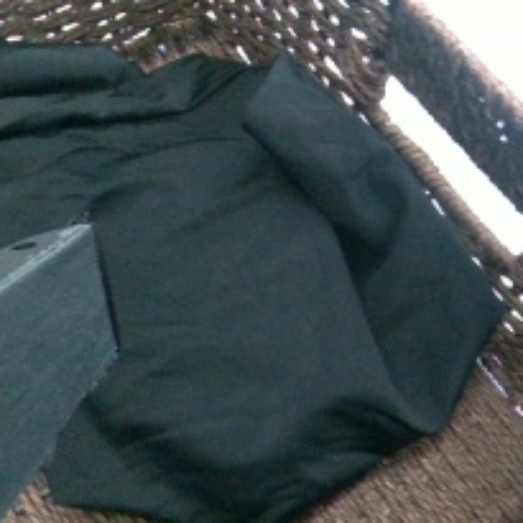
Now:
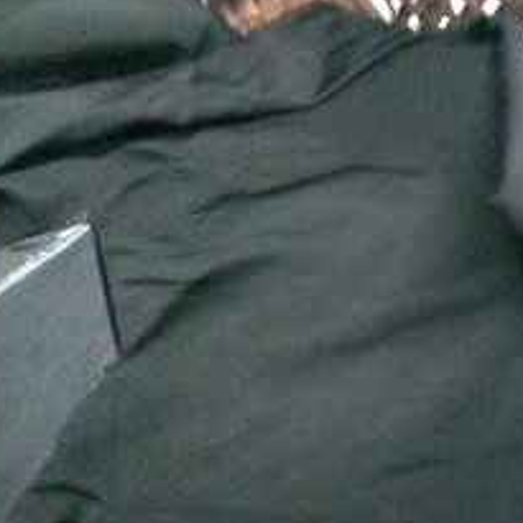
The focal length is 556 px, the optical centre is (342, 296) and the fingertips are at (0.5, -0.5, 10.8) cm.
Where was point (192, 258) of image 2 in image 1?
[99, 183]
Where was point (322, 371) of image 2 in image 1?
[177, 242]
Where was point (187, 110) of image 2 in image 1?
[105, 110]
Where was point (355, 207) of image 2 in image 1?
[199, 157]
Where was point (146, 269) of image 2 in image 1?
[73, 189]
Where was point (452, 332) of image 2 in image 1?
[247, 215]
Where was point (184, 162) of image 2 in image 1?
[102, 142]
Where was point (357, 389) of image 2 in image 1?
[194, 250]
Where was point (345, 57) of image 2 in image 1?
[206, 81]
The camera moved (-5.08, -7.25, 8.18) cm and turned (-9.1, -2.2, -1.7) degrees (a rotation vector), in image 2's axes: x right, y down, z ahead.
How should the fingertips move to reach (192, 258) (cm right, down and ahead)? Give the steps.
In image 1: (99, 183)
Lens distortion: small
With the camera's turn undone = (99, 183) rotated by (9.1, 2.2, 1.7) degrees = (118, 83)
Disparity in y = 83 - 258 = -175 px
Pixels from centre = 83 - 296 = -213 px
Depth = (focal length × move down - pixels from centre × move ahead) / disparity = (556 × (-7.25) - (-213) × 8.18) / (-175) = (-4031 - (-1742.34)) / (-175) = -2288.66 / (-175) = 13.1 cm
Right of the camera = (x - centre x) × depth / focal length = (192 - 342) × 13.1 / 556 = -3.5 cm
Down from the camera = (y - centre y) × depth / focal length = (258 - 296) × 13.1 / 556 = -0.9 cm
Offset = (right, down, depth) - fingertips = (-3.5, -0.9, 13.1) - (0.5, -0.5, 10.8) = (-4.0, -0.4, 2.3) cm
Between the fingers? no
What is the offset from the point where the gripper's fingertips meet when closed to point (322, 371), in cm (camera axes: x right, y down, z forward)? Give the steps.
In image 1: (177, 242)
Lens distortion: small
With the camera's turn undone = (177, 242) rotated by (9.1, 2.2, 1.7) degrees = (199, 147)
Disparity in y = 147 - 371 = -224 px
Pixels from centre = 147 - 296 = -149 px
Depth = (focal length × move down - pixels from centre × move ahead) / disparity = (556 × (-7.25) - (-149) × 8.18) / (-224) = (-4031 - (-1218.82)) / (-224) = -2812.18 / (-224) = 12.6 cm
Right of the camera = (x - centre x) × depth / focal length = (322 - 342) × 12.6 / 556 = -0.5 cm
Down from the camera = (y - centre y) × depth / focal length = (371 - 296) × 12.6 / 556 = 1.7 cm
Offset = (right, down, depth) - fingertips = (-0.5, 1.7, 12.6) - (0.5, -0.5, 10.8) = (-1.0, 2.2, 1.8) cm
Between the fingers? no
